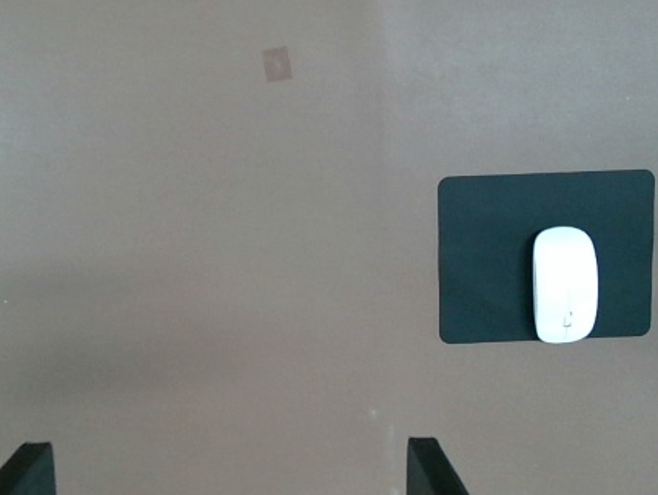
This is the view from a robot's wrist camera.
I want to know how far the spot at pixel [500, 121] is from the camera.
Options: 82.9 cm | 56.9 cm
56.9 cm
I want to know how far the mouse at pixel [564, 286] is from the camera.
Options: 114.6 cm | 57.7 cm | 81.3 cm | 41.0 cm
57.7 cm
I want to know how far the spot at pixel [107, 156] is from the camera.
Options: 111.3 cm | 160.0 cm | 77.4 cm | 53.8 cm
53.8 cm
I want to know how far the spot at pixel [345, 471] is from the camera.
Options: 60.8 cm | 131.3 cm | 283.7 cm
60.8 cm
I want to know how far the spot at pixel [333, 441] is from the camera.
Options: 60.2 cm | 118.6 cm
60.2 cm
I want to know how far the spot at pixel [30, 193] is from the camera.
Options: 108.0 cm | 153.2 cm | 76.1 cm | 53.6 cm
53.6 cm
